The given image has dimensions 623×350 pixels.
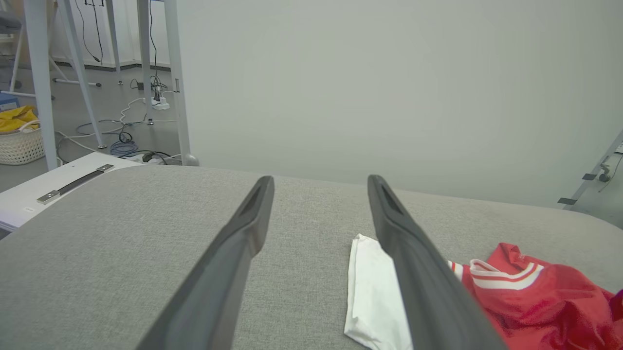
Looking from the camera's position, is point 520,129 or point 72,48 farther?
point 72,48

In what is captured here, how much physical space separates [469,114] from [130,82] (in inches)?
102.92

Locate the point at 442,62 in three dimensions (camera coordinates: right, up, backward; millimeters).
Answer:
(299, 238, -535)

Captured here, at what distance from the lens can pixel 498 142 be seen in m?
0.623

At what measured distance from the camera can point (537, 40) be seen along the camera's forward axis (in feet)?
1.647

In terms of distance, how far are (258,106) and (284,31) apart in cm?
18.3

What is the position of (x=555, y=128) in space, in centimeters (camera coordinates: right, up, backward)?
(64.3, 10.3, -59.9)

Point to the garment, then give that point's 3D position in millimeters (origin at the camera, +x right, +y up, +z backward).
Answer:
[372, 297], at (61, -130, -235)

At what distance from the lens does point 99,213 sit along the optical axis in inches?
11.80

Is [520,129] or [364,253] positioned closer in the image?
[364,253]

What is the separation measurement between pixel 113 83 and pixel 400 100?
2467 mm

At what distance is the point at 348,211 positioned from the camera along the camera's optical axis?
36.3 centimetres

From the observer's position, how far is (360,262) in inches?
10.57

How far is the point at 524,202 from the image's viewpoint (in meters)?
0.717

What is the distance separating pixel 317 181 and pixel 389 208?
364 mm

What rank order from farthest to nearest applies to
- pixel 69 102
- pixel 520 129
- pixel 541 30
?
pixel 69 102 → pixel 520 129 → pixel 541 30

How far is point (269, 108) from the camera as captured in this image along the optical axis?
60.5 centimetres

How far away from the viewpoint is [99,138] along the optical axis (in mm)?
1081
